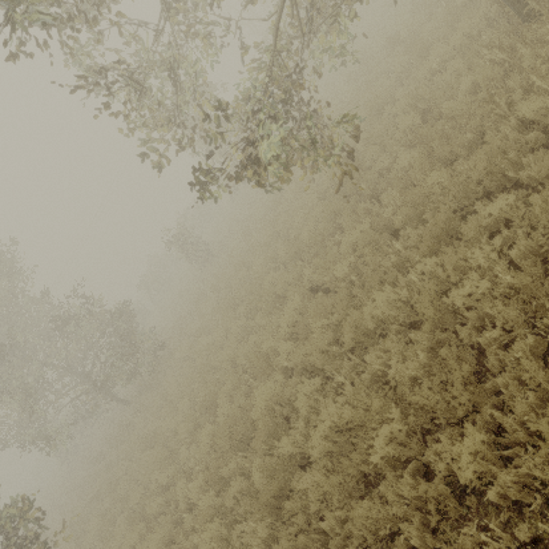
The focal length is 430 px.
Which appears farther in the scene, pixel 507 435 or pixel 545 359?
pixel 545 359

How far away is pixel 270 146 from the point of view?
23.0 ft

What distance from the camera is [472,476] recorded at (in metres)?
3.75

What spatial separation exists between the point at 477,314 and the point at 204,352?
1063 centimetres

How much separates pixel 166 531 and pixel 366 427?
6.34m

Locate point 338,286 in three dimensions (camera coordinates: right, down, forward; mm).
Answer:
(1296, 230, 8598)

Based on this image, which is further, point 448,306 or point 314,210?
point 314,210

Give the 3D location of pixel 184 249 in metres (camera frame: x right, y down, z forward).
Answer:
(-4.92, -1.41, 23.22)

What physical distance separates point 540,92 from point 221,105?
502cm

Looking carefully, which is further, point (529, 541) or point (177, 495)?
point (177, 495)

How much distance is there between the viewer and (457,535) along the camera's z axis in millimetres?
4105

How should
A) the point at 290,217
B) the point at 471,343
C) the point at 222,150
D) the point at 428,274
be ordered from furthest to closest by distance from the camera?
the point at 222,150 > the point at 290,217 > the point at 428,274 > the point at 471,343

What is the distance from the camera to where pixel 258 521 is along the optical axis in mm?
6600

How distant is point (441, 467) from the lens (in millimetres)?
4163

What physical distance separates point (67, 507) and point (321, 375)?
71.2 feet

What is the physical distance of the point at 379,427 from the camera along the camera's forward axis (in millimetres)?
5092

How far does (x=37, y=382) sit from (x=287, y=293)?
45.0ft

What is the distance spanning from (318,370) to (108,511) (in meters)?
11.0

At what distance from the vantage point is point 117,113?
7.66 metres

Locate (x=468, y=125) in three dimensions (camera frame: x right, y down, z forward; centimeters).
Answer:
(337, -259, 731)

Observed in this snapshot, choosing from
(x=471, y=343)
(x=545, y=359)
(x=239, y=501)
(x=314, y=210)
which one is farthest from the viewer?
(x=314, y=210)

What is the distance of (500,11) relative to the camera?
8823 millimetres

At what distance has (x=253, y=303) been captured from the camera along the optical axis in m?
12.0
